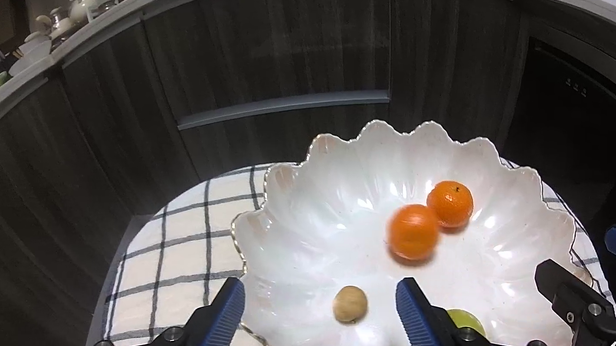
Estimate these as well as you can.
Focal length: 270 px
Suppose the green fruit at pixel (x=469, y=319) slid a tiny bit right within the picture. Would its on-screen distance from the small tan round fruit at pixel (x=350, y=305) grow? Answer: Yes
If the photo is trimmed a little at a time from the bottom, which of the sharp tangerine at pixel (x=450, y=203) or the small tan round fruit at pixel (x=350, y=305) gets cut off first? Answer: The small tan round fruit
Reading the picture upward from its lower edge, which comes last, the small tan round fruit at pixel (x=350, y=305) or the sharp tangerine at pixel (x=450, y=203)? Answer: The sharp tangerine
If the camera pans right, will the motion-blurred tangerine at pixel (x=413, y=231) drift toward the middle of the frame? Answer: Yes
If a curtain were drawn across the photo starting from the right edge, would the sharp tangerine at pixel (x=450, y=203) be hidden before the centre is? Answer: Yes
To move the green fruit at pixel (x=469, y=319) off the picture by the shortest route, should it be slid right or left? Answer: Right
